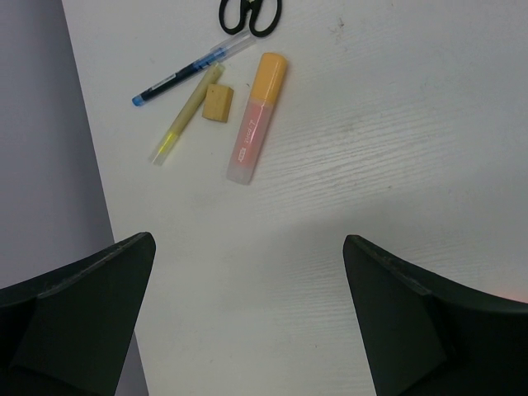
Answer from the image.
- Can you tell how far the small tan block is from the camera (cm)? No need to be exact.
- 30 centimeters.
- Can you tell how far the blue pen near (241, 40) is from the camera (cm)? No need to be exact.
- 30 centimeters.
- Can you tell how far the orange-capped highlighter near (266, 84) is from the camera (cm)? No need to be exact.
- 28 centimeters.
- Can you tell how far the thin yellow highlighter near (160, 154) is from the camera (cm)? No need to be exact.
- 33 centimeters.
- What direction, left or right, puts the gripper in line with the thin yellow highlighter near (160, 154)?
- Left.
